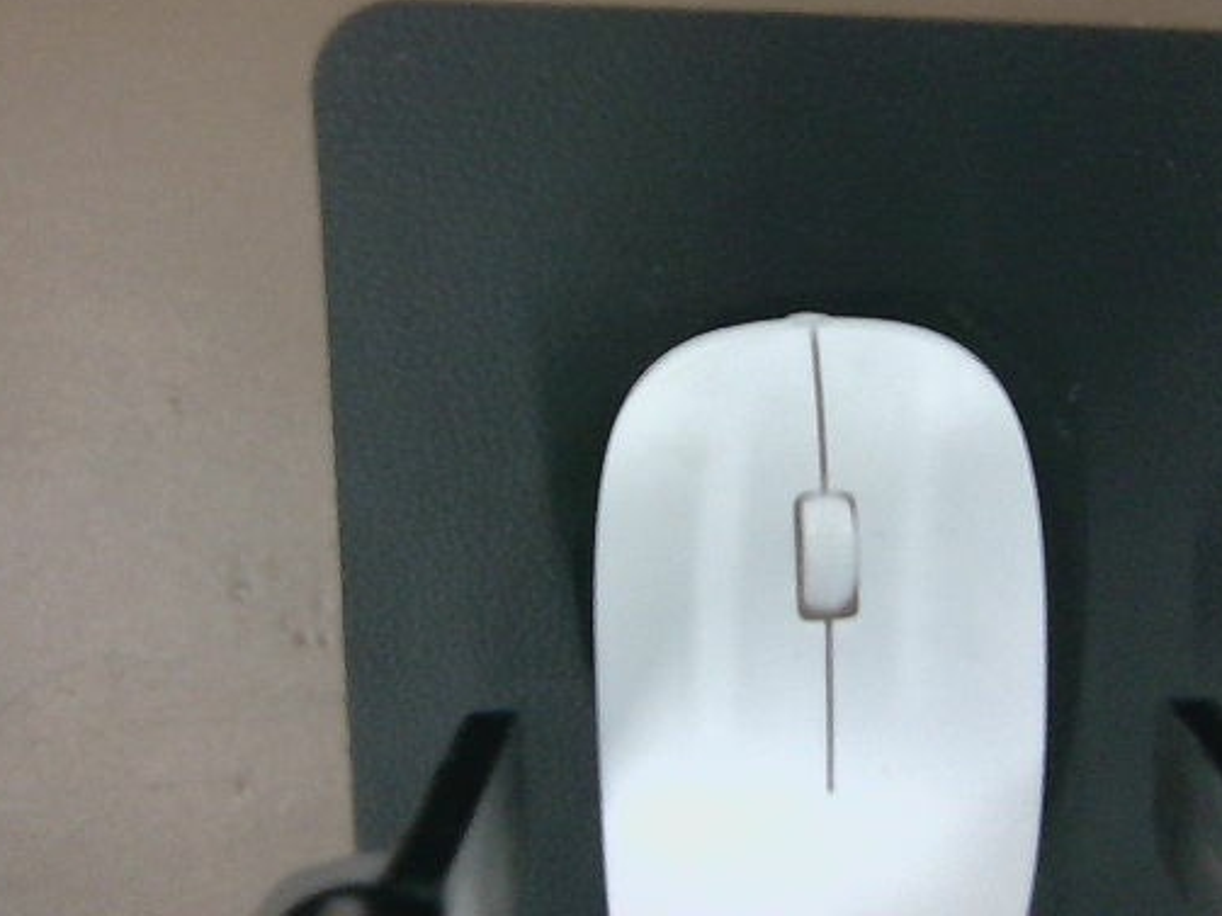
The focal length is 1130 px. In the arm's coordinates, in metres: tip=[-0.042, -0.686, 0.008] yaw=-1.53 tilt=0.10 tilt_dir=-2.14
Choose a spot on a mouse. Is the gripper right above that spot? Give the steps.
Mouse: pixel (822, 589)
Where the gripper would land: (833, 739)
Offset right in the image ≈ -0.003 m
Offset up in the image ≈ 0.029 m
Image right, in the arm's axes = (cos(yaw), sin(yaw)) = (cos(-1.53), sin(-1.53)) = (0.041, -0.999)
Image up, in the arm's axes = (-sin(yaw), cos(yaw)) = (0.999, 0.041)
Move = offset right × image right + offset up × image up = -0.003 × (0.041, -0.999) + 0.029 × (0.999, 0.041) = (0.029, 0.004) m
Target = tip + move = (-0.042, -0.686) + (0.029, 0.004) = (-0.013, -0.682) m
Length of the move = √(0.029² + 0.004²) = 0.029 m
Lined up (within 0.02 m)? 0.029 ≥ 0.02, so no
